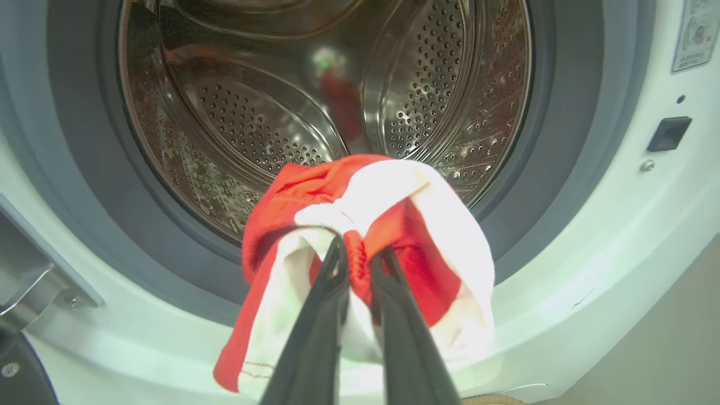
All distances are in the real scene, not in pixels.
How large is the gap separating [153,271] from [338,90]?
39.7cm

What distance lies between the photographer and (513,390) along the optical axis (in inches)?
14.43

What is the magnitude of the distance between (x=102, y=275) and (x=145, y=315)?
47mm

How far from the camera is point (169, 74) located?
420mm

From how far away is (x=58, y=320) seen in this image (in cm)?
18.2

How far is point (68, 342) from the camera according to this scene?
192 millimetres

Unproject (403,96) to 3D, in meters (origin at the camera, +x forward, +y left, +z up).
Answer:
(0.484, -0.075, 0.217)

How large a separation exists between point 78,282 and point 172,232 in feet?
0.21

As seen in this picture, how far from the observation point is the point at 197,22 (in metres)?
0.39

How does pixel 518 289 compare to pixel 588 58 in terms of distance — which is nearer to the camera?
pixel 588 58

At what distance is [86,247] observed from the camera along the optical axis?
162 mm

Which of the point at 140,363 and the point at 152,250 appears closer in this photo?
the point at 152,250

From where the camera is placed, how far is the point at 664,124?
6.38 inches

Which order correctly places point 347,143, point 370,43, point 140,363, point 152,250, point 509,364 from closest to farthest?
point 152,250 < point 140,363 < point 509,364 < point 370,43 < point 347,143

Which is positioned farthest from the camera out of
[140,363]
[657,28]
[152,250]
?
[140,363]

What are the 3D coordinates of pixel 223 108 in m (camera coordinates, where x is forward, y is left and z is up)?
(0.476, 0.242, 0.194)

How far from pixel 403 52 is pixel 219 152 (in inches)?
14.58

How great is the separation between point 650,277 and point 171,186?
1.420 ft

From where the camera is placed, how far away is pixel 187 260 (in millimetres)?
206

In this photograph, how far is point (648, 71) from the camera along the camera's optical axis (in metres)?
0.14

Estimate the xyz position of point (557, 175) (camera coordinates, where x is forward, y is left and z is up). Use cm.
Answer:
(18.6, -13.6, 3.0)

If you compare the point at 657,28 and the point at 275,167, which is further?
the point at 275,167

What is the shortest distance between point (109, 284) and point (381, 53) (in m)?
0.45
